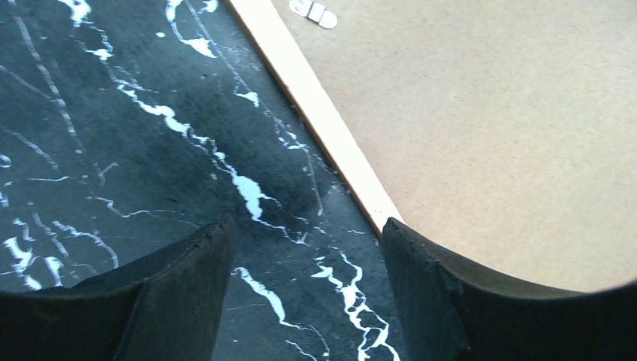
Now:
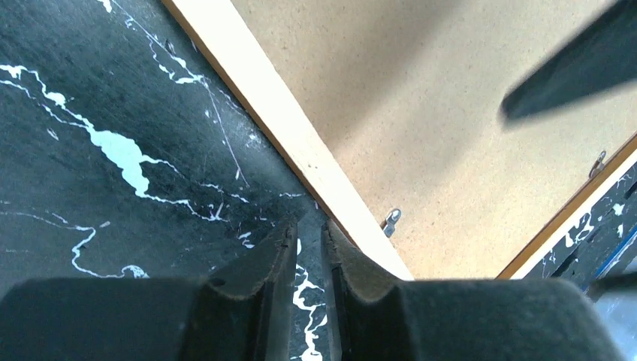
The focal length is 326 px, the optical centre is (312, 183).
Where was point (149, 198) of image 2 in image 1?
[260, 222]
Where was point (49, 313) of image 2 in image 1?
on the gripper
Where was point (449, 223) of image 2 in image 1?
hidden
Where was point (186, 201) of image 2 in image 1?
[283, 227]
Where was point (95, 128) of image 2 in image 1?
[237, 174]
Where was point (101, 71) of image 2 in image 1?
[246, 140]
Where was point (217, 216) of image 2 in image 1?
[302, 241]
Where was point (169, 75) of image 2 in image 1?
[284, 143]
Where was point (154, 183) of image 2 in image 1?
[265, 212]
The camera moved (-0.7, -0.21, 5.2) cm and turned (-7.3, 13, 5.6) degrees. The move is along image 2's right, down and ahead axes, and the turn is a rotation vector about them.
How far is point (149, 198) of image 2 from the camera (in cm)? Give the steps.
In image 1: (260, 222)
Lens distortion: small
Without the rotation = (260, 222) rotated by (7.3, -13, -5.6) degrees = (183, 190)
Parallax in x = 183 - 149 = 34 px
Pixels from centre = 183 - 312 = -129 px
Depth = (focal length * move right - pixels from centre * move ahead) / parallax = (326 * (-0.7) - (-129) * 5.2) / 34 = (-228.2 - (-670.8)) / 34 = 442.6 / 34 = 13.0 cm
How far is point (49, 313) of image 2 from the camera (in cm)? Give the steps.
In image 1: it moves with the camera, so can't triangulate
Estimated depth: about 3.1 cm
